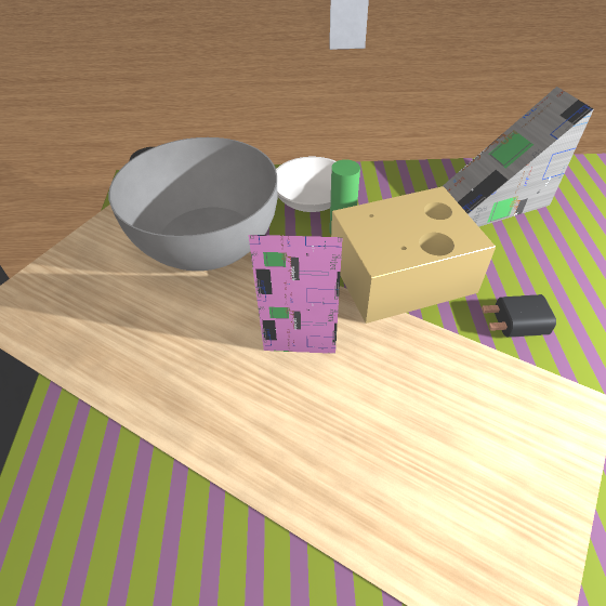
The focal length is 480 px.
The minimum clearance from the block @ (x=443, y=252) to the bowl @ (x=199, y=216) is 6.1 cm.
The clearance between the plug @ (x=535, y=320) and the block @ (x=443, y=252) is 2.5 cm.
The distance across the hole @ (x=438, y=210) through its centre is 2.9 cm.
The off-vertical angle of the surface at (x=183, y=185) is 29°.
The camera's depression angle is 49°.
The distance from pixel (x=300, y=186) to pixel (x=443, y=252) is 23.1 cm.
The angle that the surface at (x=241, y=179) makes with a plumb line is 24°.
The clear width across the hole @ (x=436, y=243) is 3.4 cm.
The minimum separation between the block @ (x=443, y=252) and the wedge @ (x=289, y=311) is 0.5 cm.
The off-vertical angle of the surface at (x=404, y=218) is 90°.
